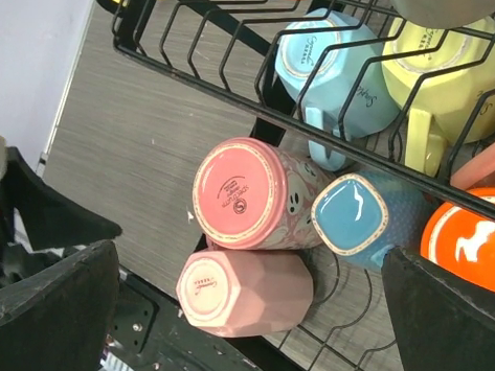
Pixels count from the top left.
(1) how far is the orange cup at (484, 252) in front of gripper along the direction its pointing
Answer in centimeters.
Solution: 6.9 centimeters
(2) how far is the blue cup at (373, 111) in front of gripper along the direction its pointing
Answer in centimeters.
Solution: 21.0 centimeters
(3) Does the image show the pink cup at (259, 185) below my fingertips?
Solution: No
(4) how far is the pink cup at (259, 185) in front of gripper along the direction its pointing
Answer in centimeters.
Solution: 13.9 centimeters
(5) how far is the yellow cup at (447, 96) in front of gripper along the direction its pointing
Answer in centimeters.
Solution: 15.3 centimeters
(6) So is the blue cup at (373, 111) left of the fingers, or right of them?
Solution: Right
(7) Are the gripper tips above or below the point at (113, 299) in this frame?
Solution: Above
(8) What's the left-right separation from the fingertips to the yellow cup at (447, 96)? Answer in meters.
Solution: Right: 0.124 meters
